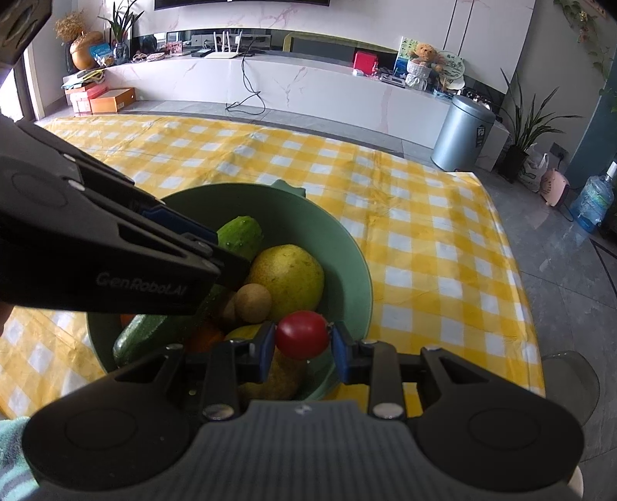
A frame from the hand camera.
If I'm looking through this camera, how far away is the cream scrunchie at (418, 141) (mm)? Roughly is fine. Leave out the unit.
No cream scrunchie in this image
please estimate depth for the point at (456, 294)
Answer in mm. Roughly is fine. Leave out the unit.
285
